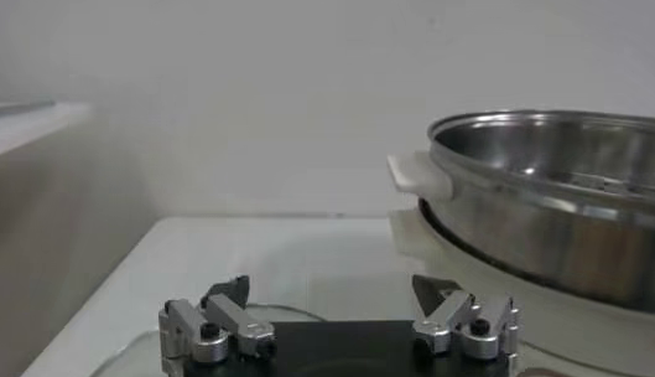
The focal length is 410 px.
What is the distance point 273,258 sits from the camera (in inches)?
23.20

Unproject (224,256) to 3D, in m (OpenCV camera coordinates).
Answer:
(-0.152, 0.099, 0.594)

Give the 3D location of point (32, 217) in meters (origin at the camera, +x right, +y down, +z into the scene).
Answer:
(-0.542, 0.053, 0.720)

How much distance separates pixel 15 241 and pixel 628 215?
913 mm

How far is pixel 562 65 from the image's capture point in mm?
637

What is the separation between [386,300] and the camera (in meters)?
0.504

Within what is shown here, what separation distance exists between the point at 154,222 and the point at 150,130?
17.1 cm

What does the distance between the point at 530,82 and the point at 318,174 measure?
0.366 m

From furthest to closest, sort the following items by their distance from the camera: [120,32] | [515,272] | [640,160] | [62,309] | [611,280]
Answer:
[62,309], [120,32], [640,160], [515,272], [611,280]

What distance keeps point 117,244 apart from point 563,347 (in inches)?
28.41

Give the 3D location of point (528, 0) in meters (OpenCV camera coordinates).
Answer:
(0.293, -0.274, 0.602)

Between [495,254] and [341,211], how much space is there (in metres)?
0.435

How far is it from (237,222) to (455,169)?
459 millimetres

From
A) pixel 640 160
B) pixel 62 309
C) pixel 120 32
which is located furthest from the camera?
pixel 62 309

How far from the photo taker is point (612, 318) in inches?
10.35

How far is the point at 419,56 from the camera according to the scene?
2.065 ft

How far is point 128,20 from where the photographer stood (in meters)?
0.603

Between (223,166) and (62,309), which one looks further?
(62,309)

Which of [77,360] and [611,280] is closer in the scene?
[611,280]

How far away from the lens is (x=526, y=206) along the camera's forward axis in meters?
0.274

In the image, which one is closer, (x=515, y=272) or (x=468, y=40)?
(x=515, y=272)

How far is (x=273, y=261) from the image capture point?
586mm

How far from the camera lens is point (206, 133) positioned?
2.199 feet
